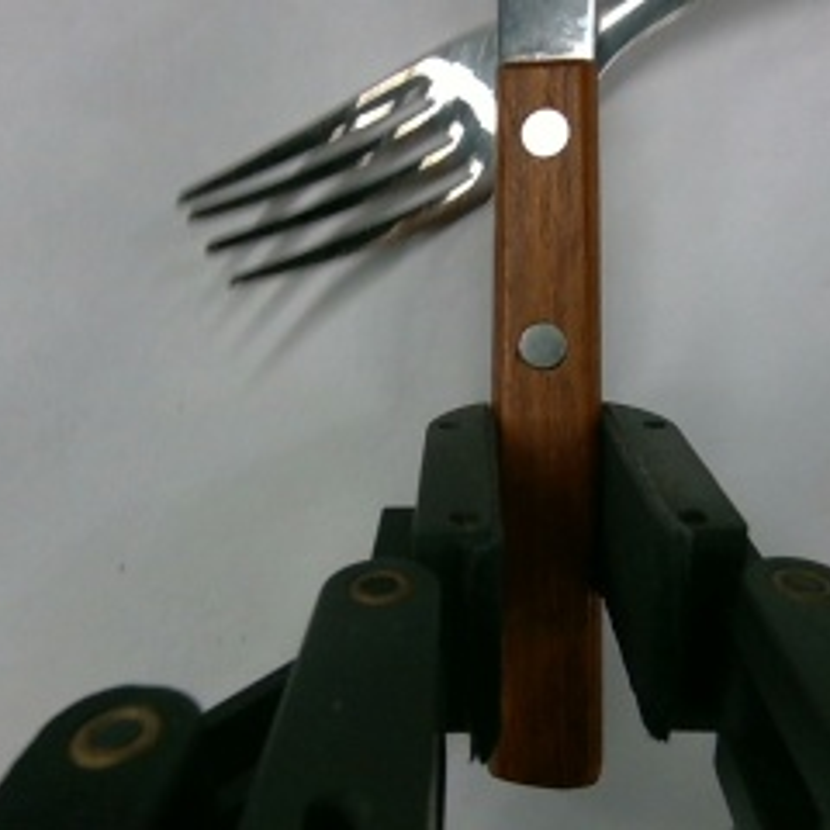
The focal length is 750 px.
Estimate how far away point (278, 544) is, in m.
0.120
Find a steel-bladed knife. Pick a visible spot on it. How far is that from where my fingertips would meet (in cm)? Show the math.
Where the fingertips would meet: pixel (547, 465), depth ≈ 11.4 cm
Steel-bladed knife: pixel (548, 430), depth ≈ 8.9 cm
Ahead = object depth - fingertip depth = 8.9 - 11.4 = -2.5 cm
Right of the fingertips ≈ -0.2 cm
Down from the fingertips ≈ -0.6 cm
Distance = sqrt(ahead^2 + right^2 + down^2) = sqrt((-2.5)^2 + (-0.2)^2 + (-0.6)^2) = 2.6 cm
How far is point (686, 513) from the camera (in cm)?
6.9
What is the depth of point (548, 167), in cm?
8.6
